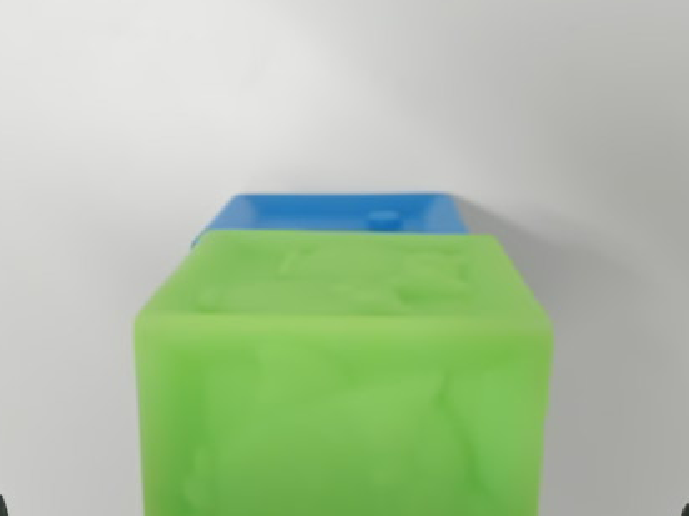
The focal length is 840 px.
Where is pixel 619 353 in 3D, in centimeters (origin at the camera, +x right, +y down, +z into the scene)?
(7.1, 2.5, 21.5)

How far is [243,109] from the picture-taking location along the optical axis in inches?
7.97

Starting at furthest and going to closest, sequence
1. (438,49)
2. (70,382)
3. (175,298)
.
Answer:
(70,382), (438,49), (175,298)

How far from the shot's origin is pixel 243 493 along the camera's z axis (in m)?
0.112

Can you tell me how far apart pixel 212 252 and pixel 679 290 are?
128mm

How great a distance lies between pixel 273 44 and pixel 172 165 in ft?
0.124

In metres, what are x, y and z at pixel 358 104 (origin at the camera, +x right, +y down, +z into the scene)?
(0.003, -0.036, 0.202)

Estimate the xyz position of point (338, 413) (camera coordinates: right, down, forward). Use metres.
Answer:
(-0.001, 0.020, 0.110)

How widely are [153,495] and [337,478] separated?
0.025m

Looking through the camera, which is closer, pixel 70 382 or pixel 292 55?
pixel 292 55

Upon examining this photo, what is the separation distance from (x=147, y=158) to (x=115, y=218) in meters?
0.017

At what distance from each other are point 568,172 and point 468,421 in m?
0.110

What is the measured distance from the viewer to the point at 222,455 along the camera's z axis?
0.364ft

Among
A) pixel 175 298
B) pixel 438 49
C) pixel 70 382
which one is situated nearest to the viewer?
pixel 175 298

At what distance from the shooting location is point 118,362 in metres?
0.218

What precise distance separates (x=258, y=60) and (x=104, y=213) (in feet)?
0.175

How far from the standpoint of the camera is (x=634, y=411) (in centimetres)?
21.9

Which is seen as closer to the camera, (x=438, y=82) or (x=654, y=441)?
(x=438, y=82)

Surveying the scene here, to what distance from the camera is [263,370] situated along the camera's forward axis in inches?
4.26

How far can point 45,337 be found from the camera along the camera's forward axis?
0.712ft

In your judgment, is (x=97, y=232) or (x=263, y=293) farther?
(x=97, y=232)

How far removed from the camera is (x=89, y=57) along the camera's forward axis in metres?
0.200

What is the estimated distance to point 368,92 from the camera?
0.660 ft
